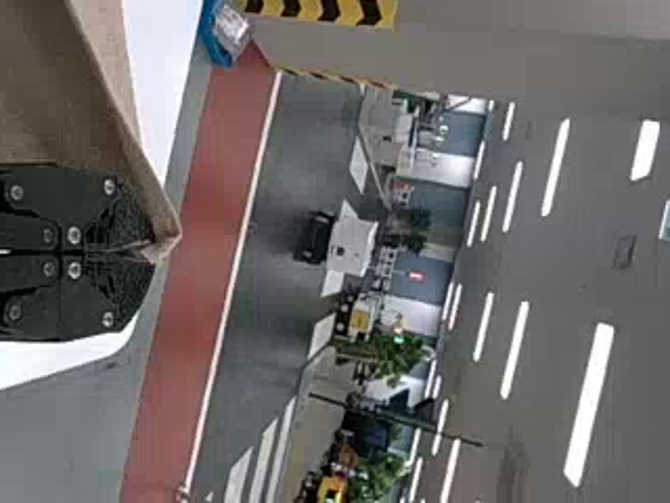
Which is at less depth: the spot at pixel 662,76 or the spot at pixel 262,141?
the spot at pixel 662,76

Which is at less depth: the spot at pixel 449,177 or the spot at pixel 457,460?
the spot at pixel 457,460

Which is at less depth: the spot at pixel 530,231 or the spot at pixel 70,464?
the spot at pixel 70,464

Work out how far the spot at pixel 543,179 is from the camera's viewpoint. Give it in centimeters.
about 679cm

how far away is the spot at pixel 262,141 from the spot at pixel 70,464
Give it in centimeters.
about 213cm

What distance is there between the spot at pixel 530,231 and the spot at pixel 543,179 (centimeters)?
about 78cm

